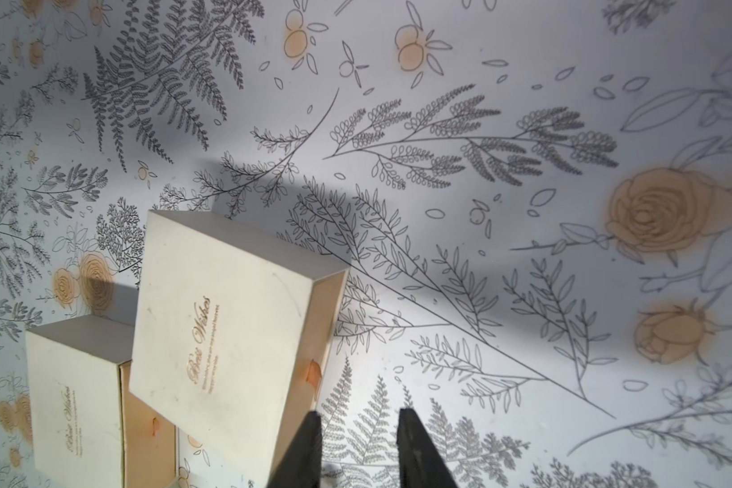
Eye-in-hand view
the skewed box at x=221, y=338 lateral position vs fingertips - Left by 0.060 m
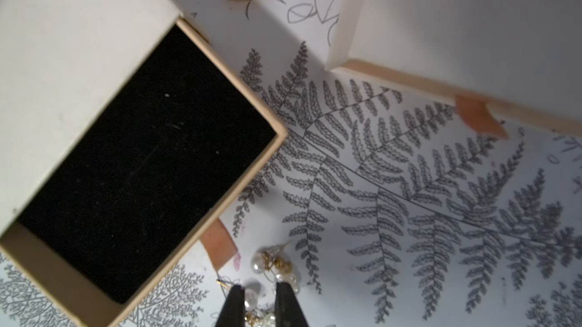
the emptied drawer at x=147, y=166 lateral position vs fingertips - Left by 0.038 m
